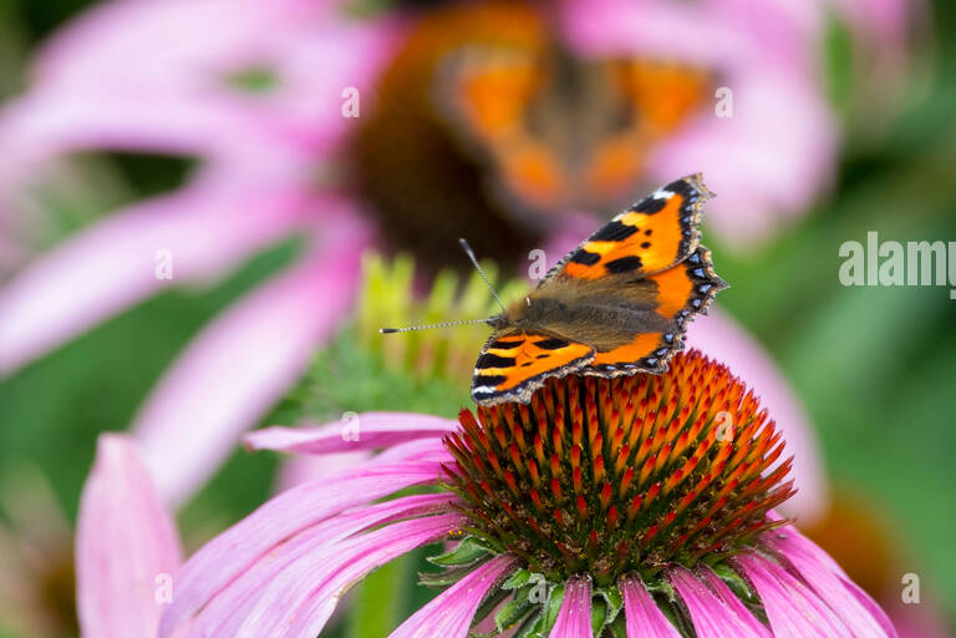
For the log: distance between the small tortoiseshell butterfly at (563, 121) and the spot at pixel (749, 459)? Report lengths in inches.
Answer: Estimated: 7.2in.
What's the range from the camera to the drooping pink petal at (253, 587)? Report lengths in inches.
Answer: Depth: 11.9in.
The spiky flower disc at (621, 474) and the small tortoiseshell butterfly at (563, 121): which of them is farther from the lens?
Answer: the small tortoiseshell butterfly
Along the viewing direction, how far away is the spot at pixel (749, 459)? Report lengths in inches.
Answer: It's about 12.7in away.
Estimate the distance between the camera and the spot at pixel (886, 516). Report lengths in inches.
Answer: The spot at pixel (886, 516) sits about 21.7in away.
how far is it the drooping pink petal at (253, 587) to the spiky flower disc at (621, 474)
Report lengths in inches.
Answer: roughly 1.7in
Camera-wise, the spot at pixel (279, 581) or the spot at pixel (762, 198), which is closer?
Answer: The spot at pixel (279, 581) is nearer the lens.
